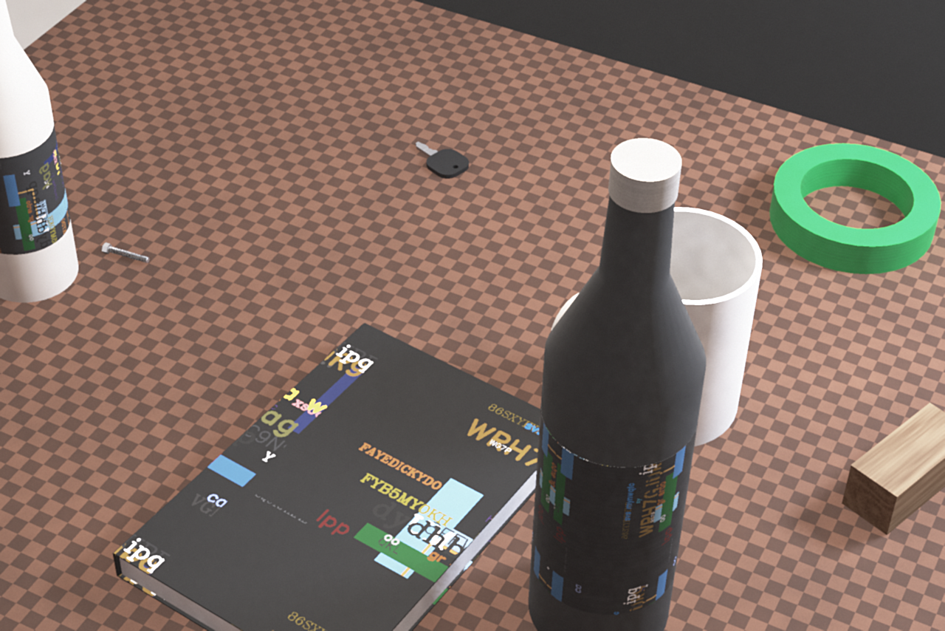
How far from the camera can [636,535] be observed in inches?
33.73

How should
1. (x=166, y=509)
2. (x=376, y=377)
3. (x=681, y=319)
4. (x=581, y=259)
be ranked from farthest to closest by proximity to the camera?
(x=581, y=259)
(x=376, y=377)
(x=166, y=509)
(x=681, y=319)

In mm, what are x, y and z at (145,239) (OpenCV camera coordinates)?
(-217, -50, 1170)

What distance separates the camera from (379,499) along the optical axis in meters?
0.978

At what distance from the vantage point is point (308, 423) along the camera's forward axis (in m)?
1.020

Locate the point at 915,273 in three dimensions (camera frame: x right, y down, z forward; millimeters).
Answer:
(292, -28, 1160)

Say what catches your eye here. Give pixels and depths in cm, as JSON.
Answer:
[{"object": "bolt", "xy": [125, 253], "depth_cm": 115.3}, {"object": "block", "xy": [899, 471], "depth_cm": 98.4}]

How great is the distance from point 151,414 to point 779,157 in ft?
1.597

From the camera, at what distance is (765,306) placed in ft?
3.718

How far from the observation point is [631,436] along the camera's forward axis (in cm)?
80.8

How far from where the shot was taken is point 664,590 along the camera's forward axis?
2.976 ft

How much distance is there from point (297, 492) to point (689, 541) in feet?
0.726

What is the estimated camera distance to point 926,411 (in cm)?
102.0

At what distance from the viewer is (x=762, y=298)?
1.138m

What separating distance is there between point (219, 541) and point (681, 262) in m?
0.317

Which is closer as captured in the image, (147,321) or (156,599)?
(156,599)

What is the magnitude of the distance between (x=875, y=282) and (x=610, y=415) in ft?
1.347

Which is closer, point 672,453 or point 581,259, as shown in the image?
point 672,453
